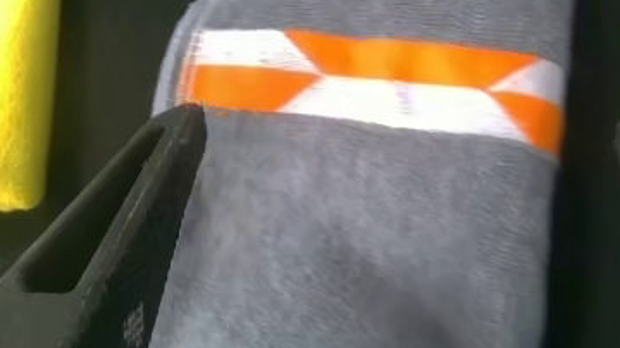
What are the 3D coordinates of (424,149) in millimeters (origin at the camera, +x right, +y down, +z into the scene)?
(39, -8, 186)

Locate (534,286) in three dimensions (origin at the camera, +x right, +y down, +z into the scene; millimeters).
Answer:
(71, 36, 172)

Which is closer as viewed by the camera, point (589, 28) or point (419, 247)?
point (419, 247)

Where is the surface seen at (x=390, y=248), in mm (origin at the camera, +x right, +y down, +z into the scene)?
(27, 25, 186)

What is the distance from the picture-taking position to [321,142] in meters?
0.200

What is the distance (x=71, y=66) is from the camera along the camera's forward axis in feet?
1.055

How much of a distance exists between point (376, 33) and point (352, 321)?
0.327 ft

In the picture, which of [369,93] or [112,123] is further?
[112,123]

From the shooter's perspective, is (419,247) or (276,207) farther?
(276,207)

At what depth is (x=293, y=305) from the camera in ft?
0.617

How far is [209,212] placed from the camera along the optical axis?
21.4 cm

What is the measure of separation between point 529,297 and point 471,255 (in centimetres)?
2.2

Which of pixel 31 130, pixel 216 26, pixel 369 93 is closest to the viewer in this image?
pixel 369 93

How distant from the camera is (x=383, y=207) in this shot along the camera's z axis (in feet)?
0.617

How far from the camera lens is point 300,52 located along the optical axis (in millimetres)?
207

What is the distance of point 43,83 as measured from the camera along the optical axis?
307mm

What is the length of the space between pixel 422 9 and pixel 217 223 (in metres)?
0.108

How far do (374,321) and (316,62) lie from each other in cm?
9.3

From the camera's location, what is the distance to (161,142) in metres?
0.101

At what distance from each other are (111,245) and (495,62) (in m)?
0.145

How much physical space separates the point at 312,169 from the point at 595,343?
114 mm

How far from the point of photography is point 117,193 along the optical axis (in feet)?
0.290

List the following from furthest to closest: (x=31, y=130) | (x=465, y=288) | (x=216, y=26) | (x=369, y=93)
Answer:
1. (x=31, y=130)
2. (x=216, y=26)
3. (x=369, y=93)
4. (x=465, y=288)
